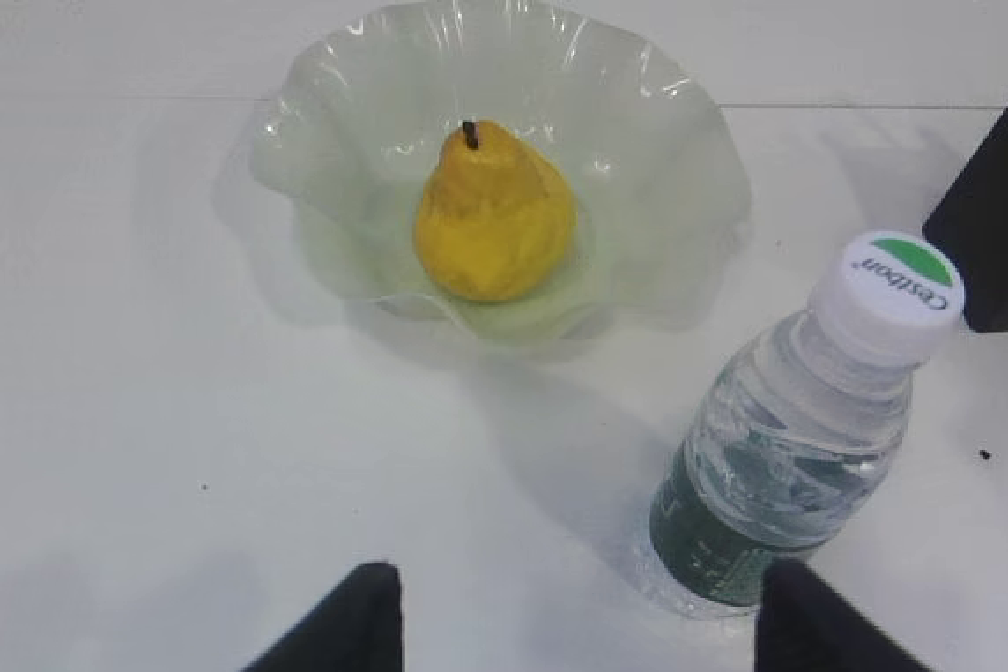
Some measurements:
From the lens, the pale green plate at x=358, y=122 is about 16.6 in away.
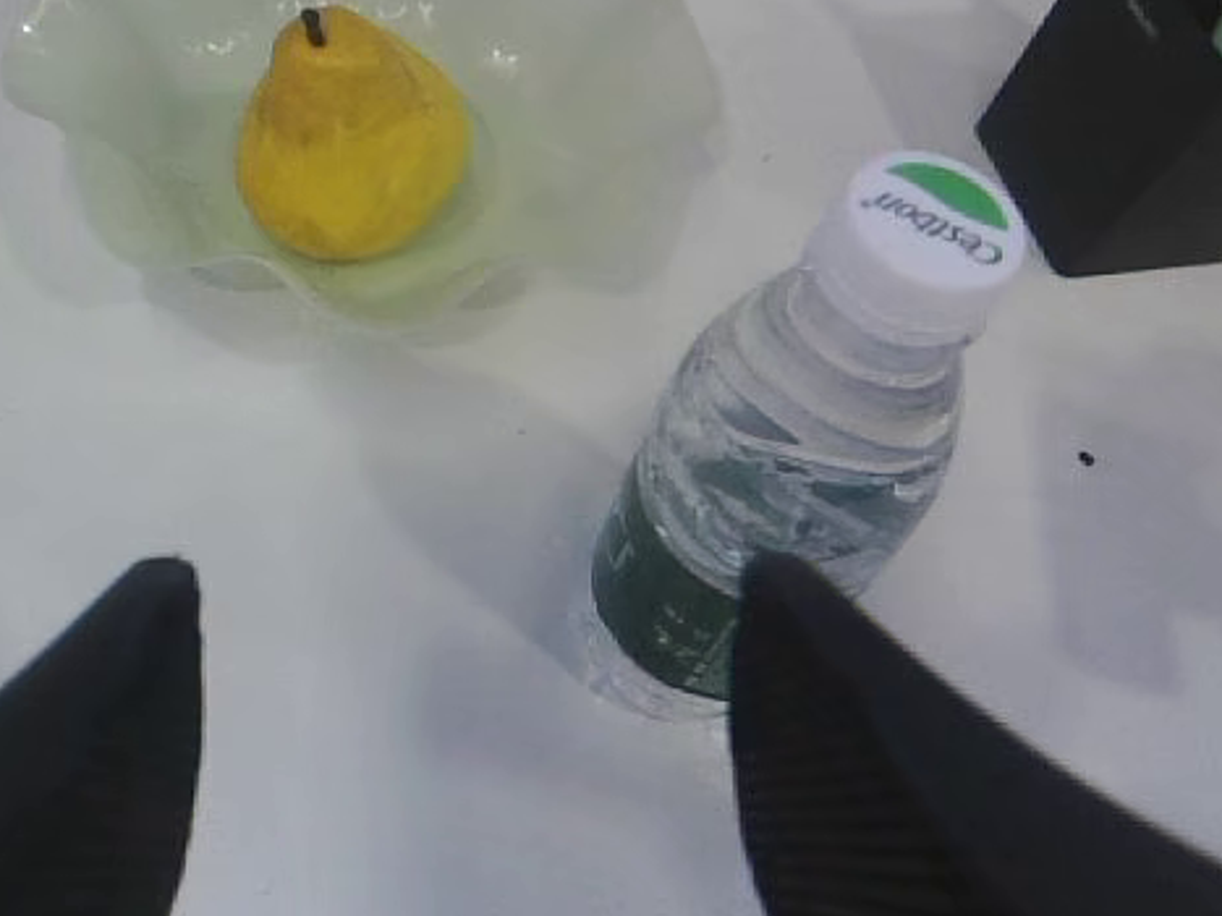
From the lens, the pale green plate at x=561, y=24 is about 17.9 in away.
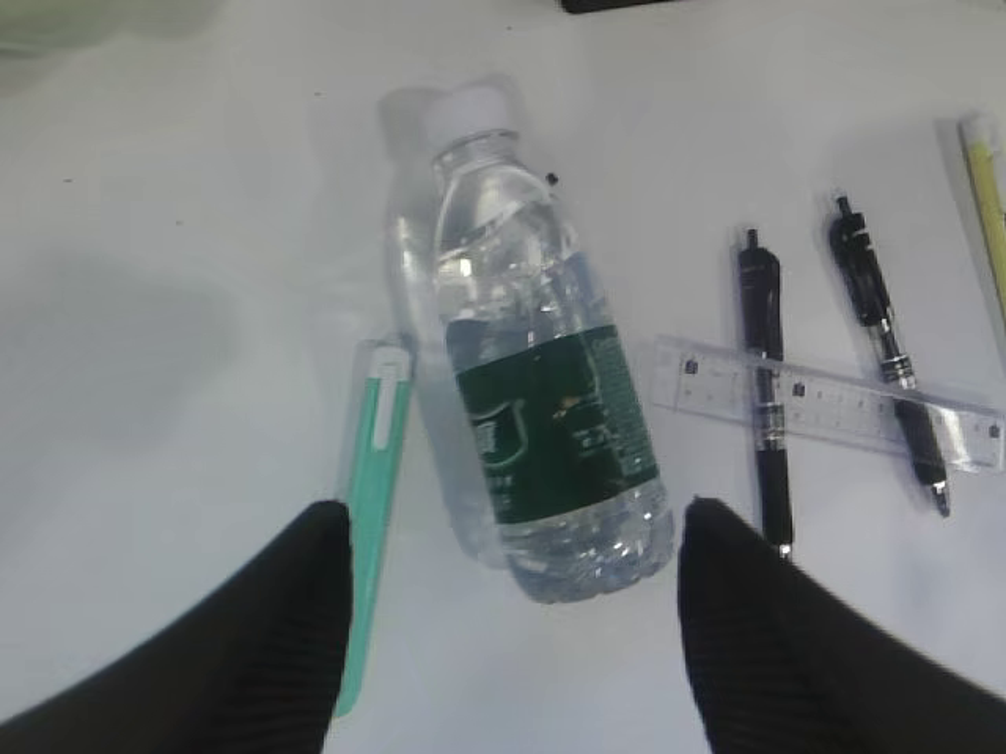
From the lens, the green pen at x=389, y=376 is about 11.0 in away.
